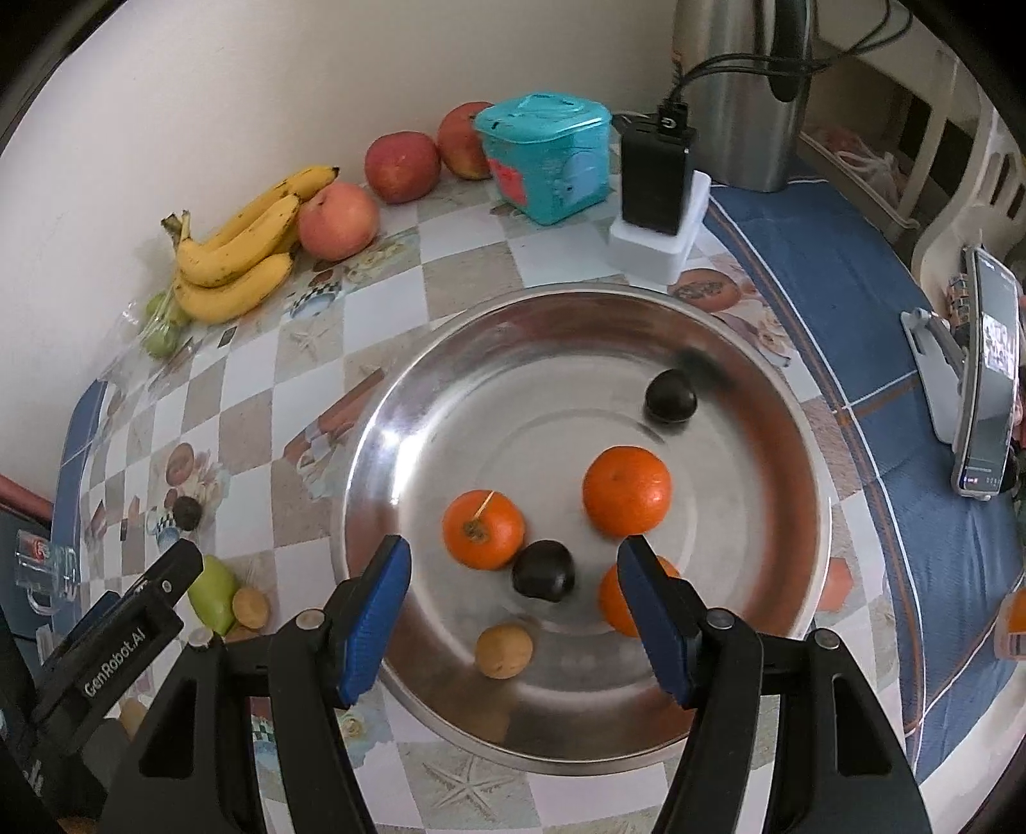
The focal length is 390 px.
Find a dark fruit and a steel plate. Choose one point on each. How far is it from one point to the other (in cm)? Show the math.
Dark fruit: pixel (544, 569), depth ≈ 15.9 cm
Steel plate: pixel (546, 385), depth ≈ 21.2 cm
Difference in the image plane ≈ 8.4 cm
Depth difference = 21.2 - 15.9 = 5.3 cm
Total distance = sqrt(difference in the image plane^2 + depth difference^2) = sqrt(8.4^2 + 5.3^2) = 9.9 cm
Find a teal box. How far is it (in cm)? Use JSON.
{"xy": [546, 160], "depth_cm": 20.7}
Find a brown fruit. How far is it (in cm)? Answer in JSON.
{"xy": [504, 651], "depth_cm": 14.9}
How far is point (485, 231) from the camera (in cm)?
27.2
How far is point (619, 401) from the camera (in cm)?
20.2
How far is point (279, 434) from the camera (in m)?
0.24
